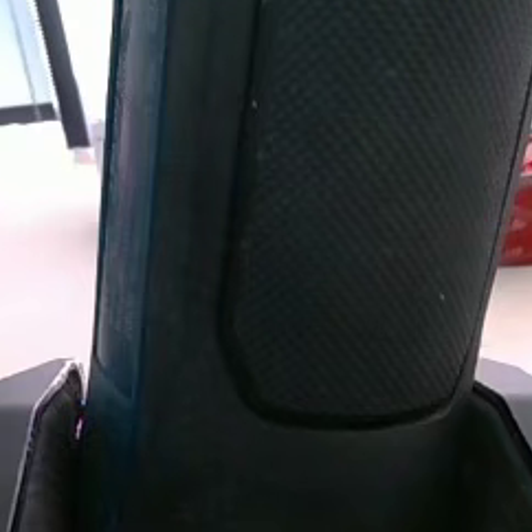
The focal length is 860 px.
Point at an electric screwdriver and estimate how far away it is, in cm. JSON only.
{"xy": [335, 1], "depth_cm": 5.9}
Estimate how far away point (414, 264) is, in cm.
6.6
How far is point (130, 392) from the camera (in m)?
0.075
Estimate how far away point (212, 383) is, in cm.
7.0
